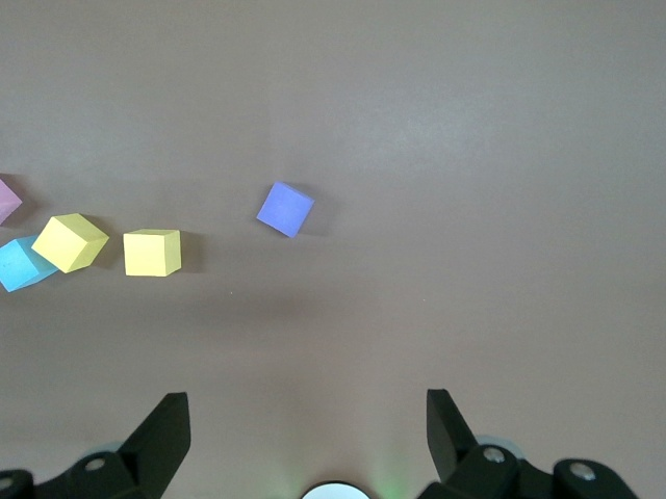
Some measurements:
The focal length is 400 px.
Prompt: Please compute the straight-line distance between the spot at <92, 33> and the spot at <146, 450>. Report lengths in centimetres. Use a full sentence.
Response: The Euclidean distance from the spot at <92, 33> to the spot at <146, 450> measures 67.9cm.

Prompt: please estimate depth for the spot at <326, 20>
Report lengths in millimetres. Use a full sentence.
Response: Looking through the camera, the spot at <326, 20> is about 576mm away.

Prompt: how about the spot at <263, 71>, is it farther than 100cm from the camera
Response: no

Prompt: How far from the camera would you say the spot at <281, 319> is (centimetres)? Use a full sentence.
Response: The distance between the lens and the spot at <281, 319> is 66.1cm.

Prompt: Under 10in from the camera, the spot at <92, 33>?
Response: no

